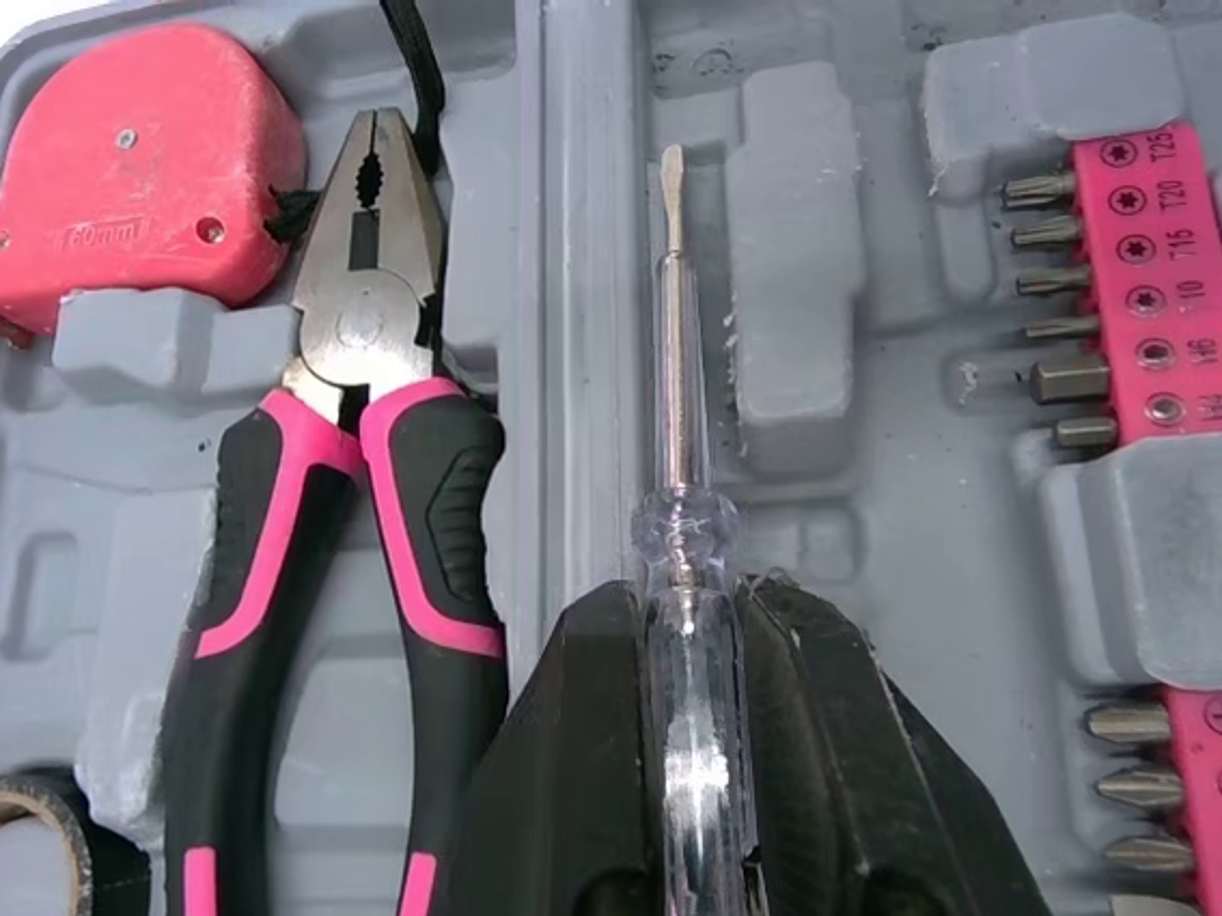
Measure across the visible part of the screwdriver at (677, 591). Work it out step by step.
Physical size ≈ 1.0 cm
Endpoints: (644, 593), (734, 588)
Size in the image = √((734 − 644)² + (593 − 588)²) = 90 px
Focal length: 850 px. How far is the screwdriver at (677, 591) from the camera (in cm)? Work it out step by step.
Depth = focal length × physical size / size in the image = 850 × 1.0 / 90 = 9.4 cm
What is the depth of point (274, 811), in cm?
12.6
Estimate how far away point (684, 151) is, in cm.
13.6
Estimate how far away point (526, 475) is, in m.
0.123
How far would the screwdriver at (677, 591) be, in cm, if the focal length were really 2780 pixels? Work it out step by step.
Depth = focal length × physical size / size in the image = 2780 × 1.0 / 90 = 30.9 cm
